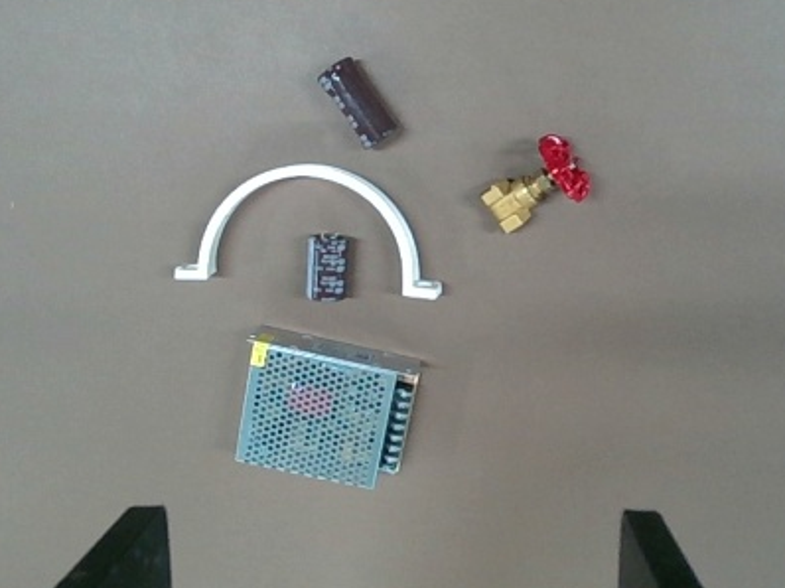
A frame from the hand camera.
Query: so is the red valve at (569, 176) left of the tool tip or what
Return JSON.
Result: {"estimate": false}
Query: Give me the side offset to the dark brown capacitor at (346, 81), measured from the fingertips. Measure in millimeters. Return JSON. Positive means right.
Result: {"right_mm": -58}
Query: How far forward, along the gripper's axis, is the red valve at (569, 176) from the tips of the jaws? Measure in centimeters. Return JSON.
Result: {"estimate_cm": 36.8}
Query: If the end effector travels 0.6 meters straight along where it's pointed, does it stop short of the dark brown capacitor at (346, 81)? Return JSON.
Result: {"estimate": false}
